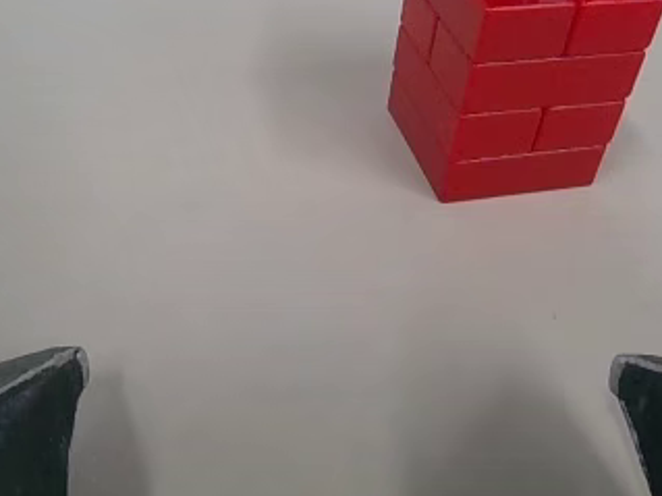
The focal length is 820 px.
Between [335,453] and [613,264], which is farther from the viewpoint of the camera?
[613,264]

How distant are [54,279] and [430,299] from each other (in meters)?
0.056

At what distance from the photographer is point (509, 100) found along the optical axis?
5.30 inches

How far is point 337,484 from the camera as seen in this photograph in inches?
3.96

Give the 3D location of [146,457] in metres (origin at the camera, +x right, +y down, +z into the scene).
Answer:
(-0.023, 0.026, 0.101)

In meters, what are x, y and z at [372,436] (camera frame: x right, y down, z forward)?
(0.005, 0.024, 0.106)

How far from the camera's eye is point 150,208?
0.442ft

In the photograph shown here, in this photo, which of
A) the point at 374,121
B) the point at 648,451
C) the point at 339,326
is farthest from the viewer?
the point at 374,121

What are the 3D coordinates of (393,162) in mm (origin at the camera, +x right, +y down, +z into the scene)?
(11, -15, 152)

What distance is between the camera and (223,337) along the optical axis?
4.56 inches

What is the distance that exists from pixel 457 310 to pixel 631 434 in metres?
0.033

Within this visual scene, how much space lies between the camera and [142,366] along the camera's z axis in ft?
0.362

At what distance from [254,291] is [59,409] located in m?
0.045

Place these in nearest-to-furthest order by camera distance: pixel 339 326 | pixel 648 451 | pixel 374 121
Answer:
pixel 648 451, pixel 339 326, pixel 374 121

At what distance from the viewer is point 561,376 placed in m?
0.117

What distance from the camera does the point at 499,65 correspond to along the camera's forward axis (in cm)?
13.0

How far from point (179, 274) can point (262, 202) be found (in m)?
0.022

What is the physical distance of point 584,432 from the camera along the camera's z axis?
11.0cm

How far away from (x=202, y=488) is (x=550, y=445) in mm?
45

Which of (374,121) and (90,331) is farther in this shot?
(374,121)

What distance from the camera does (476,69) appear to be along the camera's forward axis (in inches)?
5.08

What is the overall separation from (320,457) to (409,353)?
22mm

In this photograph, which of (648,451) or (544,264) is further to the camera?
(544,264)
